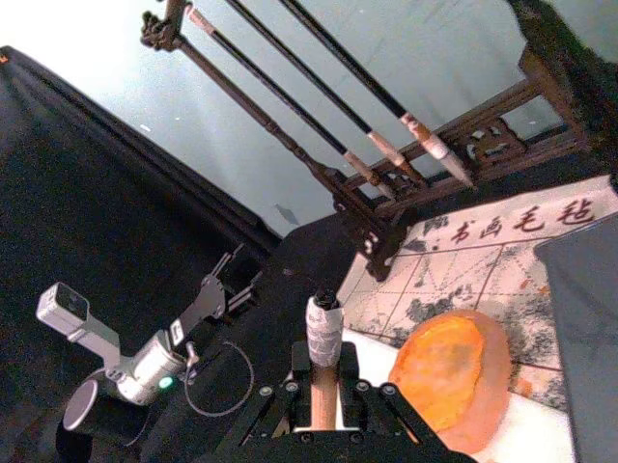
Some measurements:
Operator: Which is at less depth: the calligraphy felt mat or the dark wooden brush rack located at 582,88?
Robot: the dark wooden brush rack
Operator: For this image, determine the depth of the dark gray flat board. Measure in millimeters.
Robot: approximately 166mm
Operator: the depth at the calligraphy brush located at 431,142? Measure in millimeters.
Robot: approximately 282mm
